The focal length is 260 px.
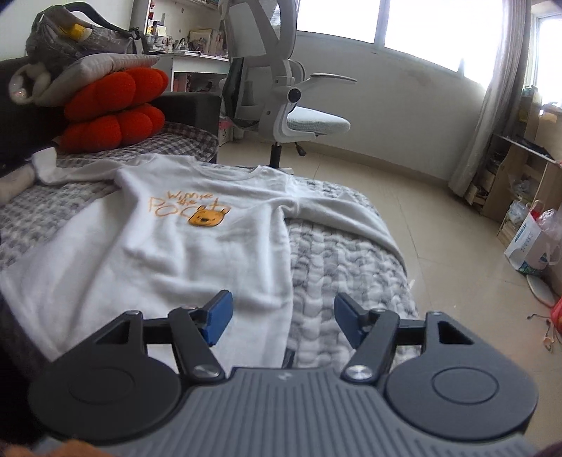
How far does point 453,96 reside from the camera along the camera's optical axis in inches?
67.76

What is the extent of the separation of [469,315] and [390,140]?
174.9 centimetres

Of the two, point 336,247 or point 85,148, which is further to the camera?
point 85,148

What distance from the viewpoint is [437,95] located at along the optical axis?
5.796ft

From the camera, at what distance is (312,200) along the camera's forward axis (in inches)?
15.76

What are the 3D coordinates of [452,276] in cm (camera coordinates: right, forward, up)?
(79.4, 101.9, -20.3)

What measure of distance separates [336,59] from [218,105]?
61.42 inches

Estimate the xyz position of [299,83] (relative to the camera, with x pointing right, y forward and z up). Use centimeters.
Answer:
(6.0, 82.1, 53.1)

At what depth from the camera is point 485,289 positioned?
0.952 meters

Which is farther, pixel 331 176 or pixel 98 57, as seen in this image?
pixel 331 176

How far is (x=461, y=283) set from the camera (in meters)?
0.974

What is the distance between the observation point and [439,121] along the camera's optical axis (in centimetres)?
186.9

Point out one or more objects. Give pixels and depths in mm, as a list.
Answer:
- Pooh shirt [197,246]: 298 mm

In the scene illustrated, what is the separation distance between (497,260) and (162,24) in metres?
2.587

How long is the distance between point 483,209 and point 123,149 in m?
2.480

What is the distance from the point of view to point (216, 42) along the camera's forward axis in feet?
5.704

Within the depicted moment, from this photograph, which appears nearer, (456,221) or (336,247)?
(336,247)

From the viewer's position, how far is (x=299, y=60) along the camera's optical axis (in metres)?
1.958
